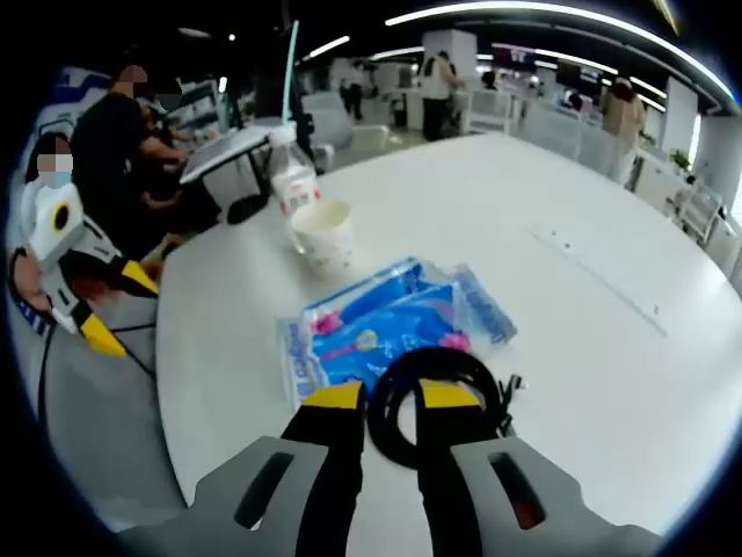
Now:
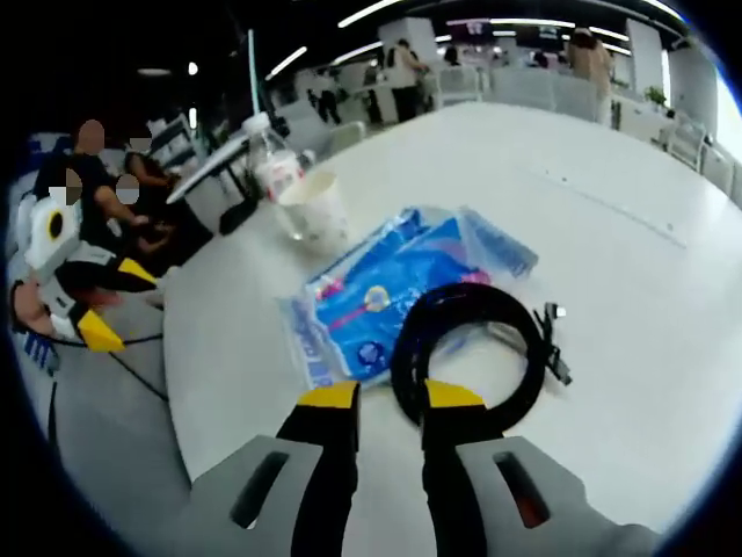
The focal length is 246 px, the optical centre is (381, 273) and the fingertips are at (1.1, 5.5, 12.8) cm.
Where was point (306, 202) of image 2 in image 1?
[317, 234]
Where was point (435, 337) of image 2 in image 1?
[409, 386]
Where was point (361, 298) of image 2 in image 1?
[353, 338]
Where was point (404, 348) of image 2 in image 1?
[382, 389]
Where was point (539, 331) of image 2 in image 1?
[500, 398]
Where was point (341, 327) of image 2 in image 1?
[331, 360]
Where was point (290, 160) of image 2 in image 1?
[309, 179]
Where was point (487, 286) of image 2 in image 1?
[464, 352]
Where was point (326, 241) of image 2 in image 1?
[329, 269]
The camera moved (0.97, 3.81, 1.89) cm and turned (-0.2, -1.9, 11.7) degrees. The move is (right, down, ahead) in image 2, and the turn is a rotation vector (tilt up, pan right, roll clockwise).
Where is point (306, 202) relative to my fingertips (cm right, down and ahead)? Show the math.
In image 1: (317, 234)
Lens distortion: too large to triangulate
Estimated depth ≈ 21.4 cm
Right of the camera ≈ -6.9 cm
Down from the camera ≈ -6.6 cm
From the fingertips = (right, down, depth) - fingertips = (-6.9, -6.6, 21.4) - (1.1, 5.5, 12.8) = (-8.0, -12.1, 8.6) cm
Is that point where the fingertips would close? no
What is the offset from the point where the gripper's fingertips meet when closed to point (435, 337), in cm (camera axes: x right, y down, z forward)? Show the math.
In image 1: (409, 386)
Lens distortion: too large to triangulate
Estimated depth ≈ 15.7 cm
Right of the camera ≈ 3.6 cm
Down from the camera ≈ 4.2 cm
From the fingertips = (right, down, depth) - fingertips = (3.6, 4.2, 15.7) - (1.1, 5.5, 12.8) = (2.5, -1.3, 2.9) cm
Is that point where the fingertips would close? no
